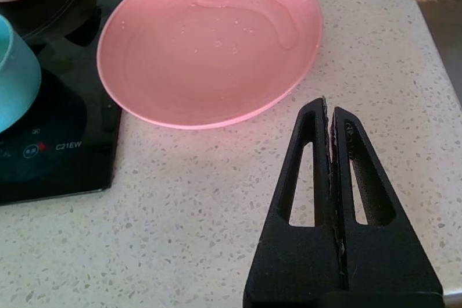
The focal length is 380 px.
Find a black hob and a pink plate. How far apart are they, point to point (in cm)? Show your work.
Black hob: pixel (48, 158), depth ≈ 31.2 cm
Pink plate: pixel (211, 39), depth ≈ 36.9 cm
Gap in the image plane ≈ 16.8 cm
Depth gap = 36.9 - 31.2 = 5.7 cm
Distance = √(gap in the image plane² + depth gap²) = √(16.8² + 5.7²) = 17.7 cm
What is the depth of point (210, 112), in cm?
31.2
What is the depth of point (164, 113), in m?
0.310
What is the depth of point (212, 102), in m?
0.322
